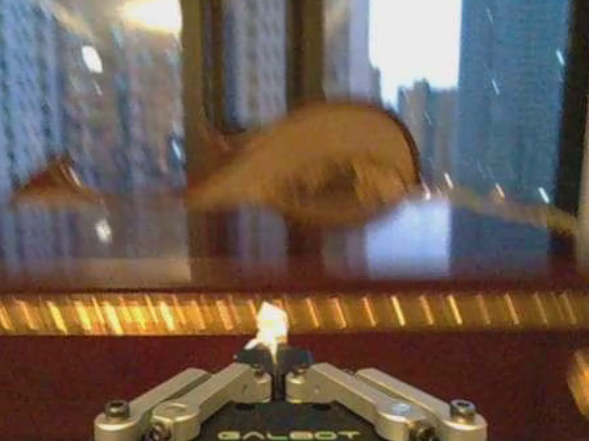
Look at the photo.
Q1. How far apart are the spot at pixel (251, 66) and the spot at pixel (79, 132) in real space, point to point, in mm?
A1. Around 947 millimetres.

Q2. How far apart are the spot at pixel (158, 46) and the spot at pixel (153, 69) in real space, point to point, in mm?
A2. Around 113 millimetres.

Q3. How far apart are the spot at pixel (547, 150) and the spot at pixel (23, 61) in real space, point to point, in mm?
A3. Around 2737 millimetres.

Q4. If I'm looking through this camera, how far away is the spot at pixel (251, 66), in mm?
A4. The spot at pixel (251, 66) sits about 2565 millimetres away.

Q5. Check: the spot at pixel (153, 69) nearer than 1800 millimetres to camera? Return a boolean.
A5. False

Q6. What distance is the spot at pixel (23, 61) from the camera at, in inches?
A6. Close to 99.1 inches.

